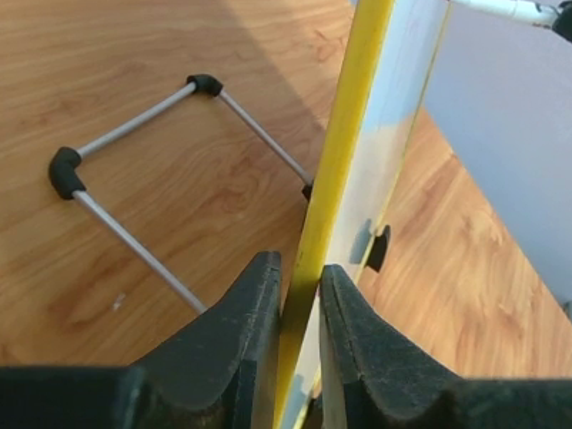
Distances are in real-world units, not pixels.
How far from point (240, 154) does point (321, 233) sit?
26.4 cm

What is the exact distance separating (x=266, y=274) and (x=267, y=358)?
0.77 inches

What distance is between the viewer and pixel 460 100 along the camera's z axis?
2.454 ft

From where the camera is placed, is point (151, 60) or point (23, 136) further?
point (151, 60)

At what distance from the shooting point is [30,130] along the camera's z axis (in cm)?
27.2

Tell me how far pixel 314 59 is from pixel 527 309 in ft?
1.110

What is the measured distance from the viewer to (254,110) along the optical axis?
1.381 feet

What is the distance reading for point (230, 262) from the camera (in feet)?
1.078

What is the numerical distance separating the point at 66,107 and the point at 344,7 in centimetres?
44.5

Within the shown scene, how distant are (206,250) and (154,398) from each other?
282 mm

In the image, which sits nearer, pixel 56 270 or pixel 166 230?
pixel 56 270

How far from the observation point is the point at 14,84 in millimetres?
278

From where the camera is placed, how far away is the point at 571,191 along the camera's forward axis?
73.4 centimetres

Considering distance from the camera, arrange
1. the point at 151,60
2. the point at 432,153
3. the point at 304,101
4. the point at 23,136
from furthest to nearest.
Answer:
1. the point at 432,153
2. the point at 304,101
3. the point at 151,60
4. the point at 23,136

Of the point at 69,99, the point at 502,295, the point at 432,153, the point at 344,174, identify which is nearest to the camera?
the point at 344,174

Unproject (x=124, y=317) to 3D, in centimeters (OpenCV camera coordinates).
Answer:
(-6.8, 4.3, 26.4)

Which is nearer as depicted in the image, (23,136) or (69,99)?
(23,136)

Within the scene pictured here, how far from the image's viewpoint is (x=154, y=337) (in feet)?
0.886

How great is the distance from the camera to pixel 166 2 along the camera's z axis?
0.403 meters

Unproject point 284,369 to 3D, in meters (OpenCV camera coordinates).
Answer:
(0.000, 0.034, 0.138)

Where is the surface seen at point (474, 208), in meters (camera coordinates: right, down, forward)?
(0.205, -0.006, 0.663)

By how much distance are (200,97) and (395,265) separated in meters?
0.196

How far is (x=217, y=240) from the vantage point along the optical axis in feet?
1.086
